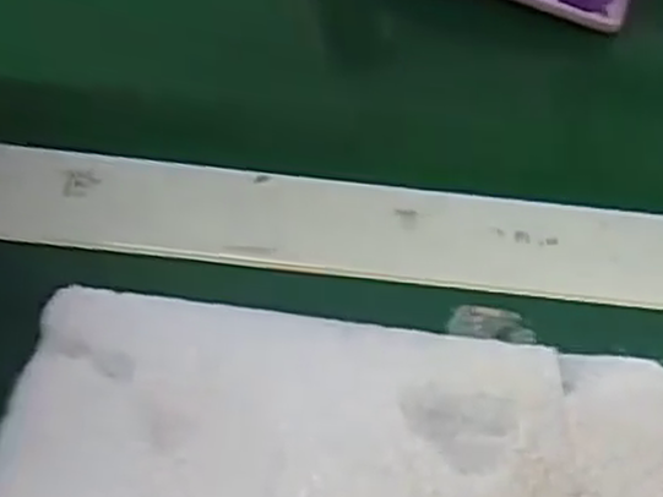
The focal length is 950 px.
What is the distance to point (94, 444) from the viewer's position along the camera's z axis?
0.320 meters

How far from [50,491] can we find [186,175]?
0.428 feet

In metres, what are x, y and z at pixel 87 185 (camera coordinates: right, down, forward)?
(-0.087, -0.023, 0.391)

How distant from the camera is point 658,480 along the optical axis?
27.9 cm

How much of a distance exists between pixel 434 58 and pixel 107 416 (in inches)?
9.93

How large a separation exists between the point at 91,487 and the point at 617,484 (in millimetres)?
161

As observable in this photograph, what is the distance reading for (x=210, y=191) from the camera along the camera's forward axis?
15.07 inches

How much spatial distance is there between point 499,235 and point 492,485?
9.9 centimetres

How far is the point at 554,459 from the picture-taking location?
0.956 ft

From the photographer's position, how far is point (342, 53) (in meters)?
0.490

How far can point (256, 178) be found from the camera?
385 millimetres

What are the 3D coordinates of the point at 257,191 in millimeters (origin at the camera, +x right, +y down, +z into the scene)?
(-25, -21, 378)

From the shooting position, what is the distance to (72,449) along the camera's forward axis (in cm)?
32.1

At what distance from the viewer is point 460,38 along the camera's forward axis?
1.547ft

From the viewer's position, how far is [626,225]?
34.3cm

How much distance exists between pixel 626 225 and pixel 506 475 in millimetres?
111

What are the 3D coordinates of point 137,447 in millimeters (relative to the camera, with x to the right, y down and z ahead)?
(-57, 62, 317)
